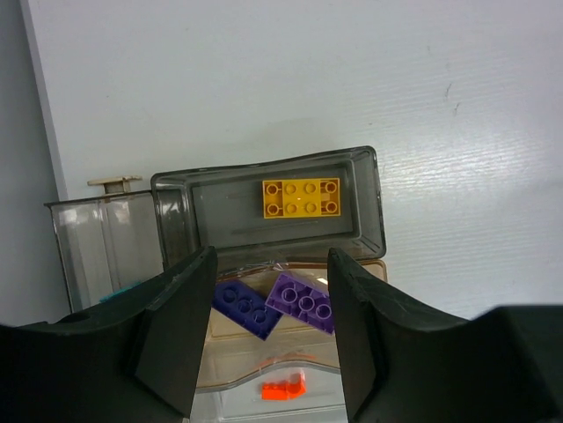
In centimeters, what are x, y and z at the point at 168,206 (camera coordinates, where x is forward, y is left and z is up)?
(26.7, 9.0, 0.7)

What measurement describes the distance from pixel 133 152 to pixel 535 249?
37.1cm

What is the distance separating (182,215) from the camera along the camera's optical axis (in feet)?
0.98

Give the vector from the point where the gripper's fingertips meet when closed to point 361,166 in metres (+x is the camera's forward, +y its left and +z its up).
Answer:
(0.119, -0.067, 0.055)

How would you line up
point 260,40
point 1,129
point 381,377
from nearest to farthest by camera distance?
1. point 381,377
2. point 260,40
3. point 1,129

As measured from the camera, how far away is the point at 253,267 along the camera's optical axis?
273 millimetres

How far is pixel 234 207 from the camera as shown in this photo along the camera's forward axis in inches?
12.06

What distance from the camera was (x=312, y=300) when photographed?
0.944 ft

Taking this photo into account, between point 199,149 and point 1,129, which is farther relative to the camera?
point 1,129

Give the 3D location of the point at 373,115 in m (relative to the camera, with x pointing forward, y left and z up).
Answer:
(0.298, -0.078, 0.088)

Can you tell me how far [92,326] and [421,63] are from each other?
315mm

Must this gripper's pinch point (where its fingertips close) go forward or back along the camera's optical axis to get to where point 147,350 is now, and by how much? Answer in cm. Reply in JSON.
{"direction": "back", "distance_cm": 7.3}

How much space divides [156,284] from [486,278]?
1.002 ft

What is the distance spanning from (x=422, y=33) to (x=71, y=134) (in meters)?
0.32

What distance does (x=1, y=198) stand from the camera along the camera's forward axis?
12.70 inches

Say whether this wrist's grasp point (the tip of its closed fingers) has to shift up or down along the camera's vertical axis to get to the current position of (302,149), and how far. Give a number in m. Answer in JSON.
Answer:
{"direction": "up", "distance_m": 0.075}

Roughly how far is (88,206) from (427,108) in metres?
0.28

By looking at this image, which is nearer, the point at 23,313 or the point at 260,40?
the point at 260,40

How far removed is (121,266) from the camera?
0.31m

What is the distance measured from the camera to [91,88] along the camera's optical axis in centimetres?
30.2

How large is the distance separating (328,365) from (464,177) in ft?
0.65

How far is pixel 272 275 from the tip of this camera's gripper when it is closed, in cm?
15.7

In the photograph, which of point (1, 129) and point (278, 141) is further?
point (1, 129)

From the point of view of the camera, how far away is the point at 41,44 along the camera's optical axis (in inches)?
11.77

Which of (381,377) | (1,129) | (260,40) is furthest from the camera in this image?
(1,129)

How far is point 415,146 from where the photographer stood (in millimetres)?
300

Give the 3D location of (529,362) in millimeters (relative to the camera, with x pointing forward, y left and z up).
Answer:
(31, -22, -13)
